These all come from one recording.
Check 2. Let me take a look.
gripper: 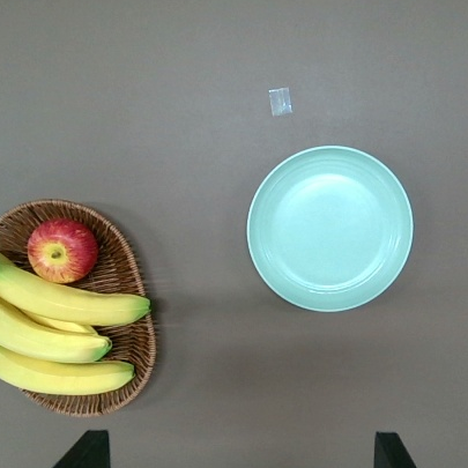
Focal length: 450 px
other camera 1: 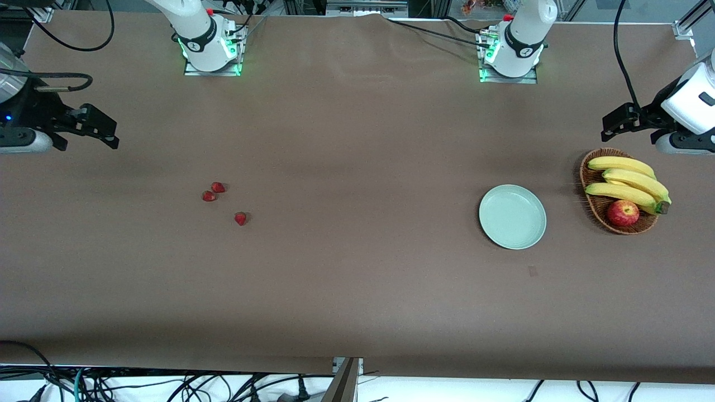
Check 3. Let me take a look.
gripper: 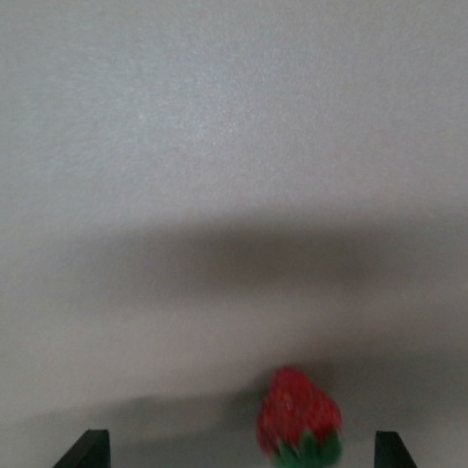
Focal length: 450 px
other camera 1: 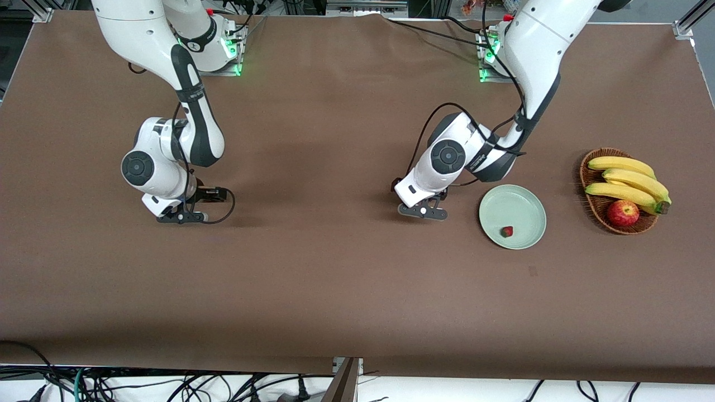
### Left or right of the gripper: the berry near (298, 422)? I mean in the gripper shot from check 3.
My answer: right.

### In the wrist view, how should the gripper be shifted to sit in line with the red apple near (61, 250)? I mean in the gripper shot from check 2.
That's 8.9 in to the left and 2.2 in up.

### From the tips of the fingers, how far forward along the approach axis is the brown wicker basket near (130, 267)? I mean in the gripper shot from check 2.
15.1 in.

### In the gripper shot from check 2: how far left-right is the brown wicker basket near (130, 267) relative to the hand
That's 6.4 in to the left.

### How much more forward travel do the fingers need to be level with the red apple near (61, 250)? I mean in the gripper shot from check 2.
The red apple near (61, 250) is 13.5 in ahead.

